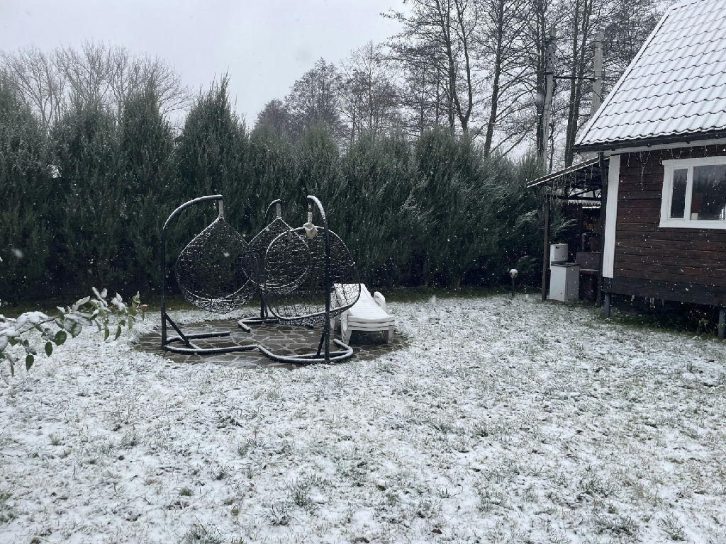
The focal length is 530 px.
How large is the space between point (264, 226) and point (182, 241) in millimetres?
1540

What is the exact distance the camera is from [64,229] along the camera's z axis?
9.25m

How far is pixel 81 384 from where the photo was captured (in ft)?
17.4

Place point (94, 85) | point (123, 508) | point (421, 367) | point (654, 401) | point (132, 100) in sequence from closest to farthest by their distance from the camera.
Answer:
point (123, 508) → point (654, 401) → point (421, 367) → point (132, 100) → point (94, 85)

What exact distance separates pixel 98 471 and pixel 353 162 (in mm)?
8866

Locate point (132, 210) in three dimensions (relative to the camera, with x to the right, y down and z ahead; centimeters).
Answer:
(-421, -114, 970)

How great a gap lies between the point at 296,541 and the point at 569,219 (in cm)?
1159

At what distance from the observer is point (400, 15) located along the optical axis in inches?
728

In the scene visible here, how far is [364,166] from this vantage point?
37.5 ft

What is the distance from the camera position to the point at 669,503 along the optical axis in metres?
3.24

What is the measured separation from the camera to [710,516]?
3.11m

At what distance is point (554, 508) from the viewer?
3168 mm

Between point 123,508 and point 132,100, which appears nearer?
point 123,508

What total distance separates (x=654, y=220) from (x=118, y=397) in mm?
8182

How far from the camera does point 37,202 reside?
916 cm

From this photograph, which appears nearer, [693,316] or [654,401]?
[654,401]

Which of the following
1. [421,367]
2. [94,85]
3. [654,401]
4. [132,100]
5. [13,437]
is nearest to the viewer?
[13,437]

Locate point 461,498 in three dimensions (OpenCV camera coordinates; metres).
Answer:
(0.61, 1.40, 3.27)

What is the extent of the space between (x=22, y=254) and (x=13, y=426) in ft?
18.8

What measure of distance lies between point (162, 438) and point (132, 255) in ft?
21.6

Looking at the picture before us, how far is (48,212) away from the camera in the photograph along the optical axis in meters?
9.27

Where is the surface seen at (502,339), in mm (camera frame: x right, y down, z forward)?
(2019, 981, 7680)

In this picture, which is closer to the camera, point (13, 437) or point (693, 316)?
point (13, 437)
